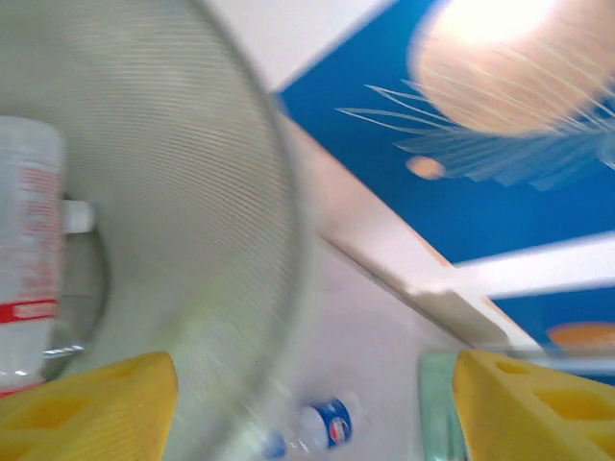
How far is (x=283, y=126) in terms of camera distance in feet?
0.668

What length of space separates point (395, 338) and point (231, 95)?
589 mm

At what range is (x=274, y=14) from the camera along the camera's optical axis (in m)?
0.347

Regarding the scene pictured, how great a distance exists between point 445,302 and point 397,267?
15.5 centimetres

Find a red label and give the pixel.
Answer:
[29, 240]

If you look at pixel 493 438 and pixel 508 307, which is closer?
pixel 493 438

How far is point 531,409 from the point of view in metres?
0.063

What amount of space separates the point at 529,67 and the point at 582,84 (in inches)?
1.98

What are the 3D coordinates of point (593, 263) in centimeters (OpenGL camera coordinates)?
(41.5, -4.9, -54.3)

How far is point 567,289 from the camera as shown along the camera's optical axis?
0.615 meters

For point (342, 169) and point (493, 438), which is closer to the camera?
point (493, 438)

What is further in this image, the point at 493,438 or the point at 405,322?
the point at 405,322

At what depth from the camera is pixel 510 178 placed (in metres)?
0.446

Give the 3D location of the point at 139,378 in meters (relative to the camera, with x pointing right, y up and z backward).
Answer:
(-0.035, -0.031, -0.077)

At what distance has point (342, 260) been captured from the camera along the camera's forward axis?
0.646 metres

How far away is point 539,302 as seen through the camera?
668mm

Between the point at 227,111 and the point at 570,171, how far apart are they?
39.7 cm

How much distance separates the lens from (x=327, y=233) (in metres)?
0.639
